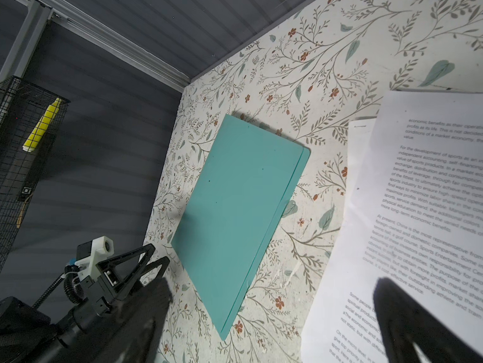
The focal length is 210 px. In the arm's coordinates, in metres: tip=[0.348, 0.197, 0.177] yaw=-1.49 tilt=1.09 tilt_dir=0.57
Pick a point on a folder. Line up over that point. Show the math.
Folder: pixel (254, 166)
Where the gripper would land: (383, 280)
Error right in the image ≈ -0.175 m
Error up in the image ≈ 0.167 m
Image right, in the arm's axes = (cos(yaw), sin(yaw)) = (cos(-1.49), sin(-1.49)) = (0.081, -0.997)
Image up, in the arm's axes = (-sin(yaw), cos(yaw)) = (0.997, 0.081)
Move = error right · image right + error up · image up = -0.175 · (0.081, -0.997) + 0.167 · (0.997, 0.081) = (0.152, 0.188) m
Target = tip + move = (0.348, 0.197) + (0.152, 0.188) = (0.500, 0.385) m
Length of the move = √(0.152² + 0.188²) = 0.242 m
Lined up to begin with (within 0.02 m)? 0.242 ≥ 0.02, so no
